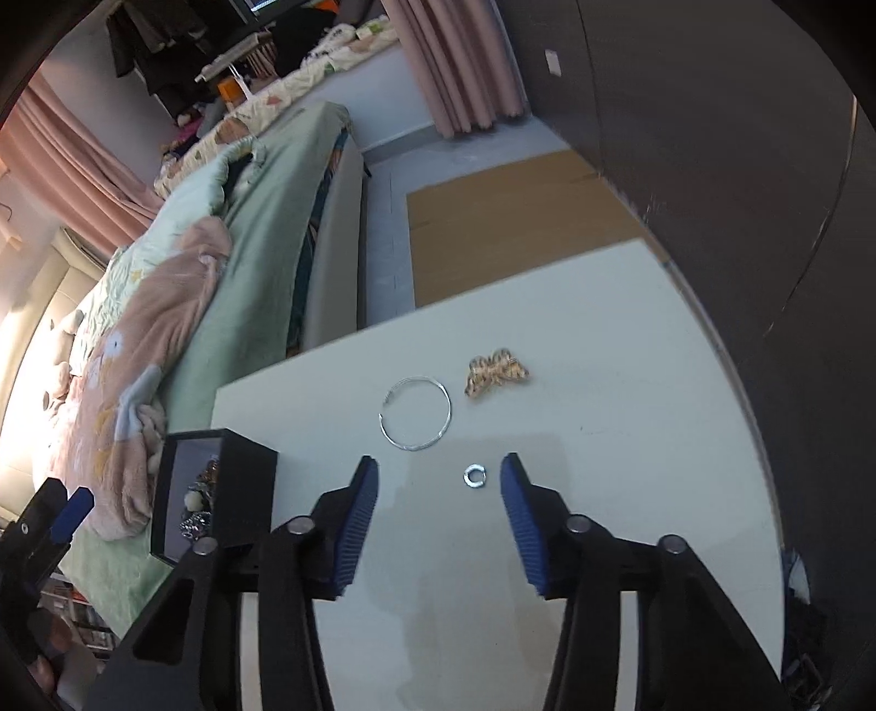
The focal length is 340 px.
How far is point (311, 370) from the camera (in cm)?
28.1
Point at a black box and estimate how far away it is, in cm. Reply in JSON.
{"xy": [247, 465], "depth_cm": 21.7}
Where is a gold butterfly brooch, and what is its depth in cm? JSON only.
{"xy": [500, 368], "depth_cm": 21.5}
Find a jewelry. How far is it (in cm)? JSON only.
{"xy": [415, 378], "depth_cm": 23.9}
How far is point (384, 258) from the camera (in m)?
1.04
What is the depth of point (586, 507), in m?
0.16
